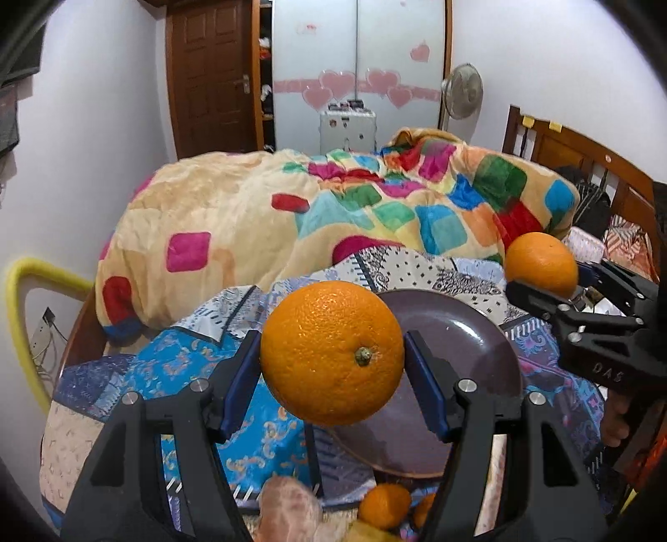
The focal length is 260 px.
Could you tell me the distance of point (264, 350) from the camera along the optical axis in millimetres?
96

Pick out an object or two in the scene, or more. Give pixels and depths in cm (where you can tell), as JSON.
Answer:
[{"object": "wooden headboard", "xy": [583, 158]}, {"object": "patterned blue bedspread", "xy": [179, 367], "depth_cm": 21.1}, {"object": "peeled fruit", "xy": [287, 508]}, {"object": "dark purple plate", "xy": [458, 354], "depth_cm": 22.3}]

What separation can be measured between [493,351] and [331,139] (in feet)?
5.160

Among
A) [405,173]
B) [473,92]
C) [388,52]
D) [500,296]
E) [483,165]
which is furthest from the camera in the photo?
[388,52]

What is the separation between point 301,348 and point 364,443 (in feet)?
0.414

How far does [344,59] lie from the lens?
1.416 m

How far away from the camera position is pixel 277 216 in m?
0.480

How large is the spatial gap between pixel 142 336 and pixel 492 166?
0.976 metres

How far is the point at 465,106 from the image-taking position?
51.05 inches

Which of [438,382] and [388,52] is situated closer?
[438,382]

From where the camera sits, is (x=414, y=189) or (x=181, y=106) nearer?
(x=414, y=189)

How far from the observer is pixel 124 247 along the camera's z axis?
419 mm

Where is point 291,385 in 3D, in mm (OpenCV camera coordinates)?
(-16, 42, 86)

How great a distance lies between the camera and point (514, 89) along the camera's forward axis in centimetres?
101.2

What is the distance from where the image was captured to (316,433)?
0.175m

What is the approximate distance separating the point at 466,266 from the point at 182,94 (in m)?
2.667

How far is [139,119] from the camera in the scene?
1.366 meters

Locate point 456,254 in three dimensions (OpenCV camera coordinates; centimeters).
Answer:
(24.5, -2.9, 47.4)
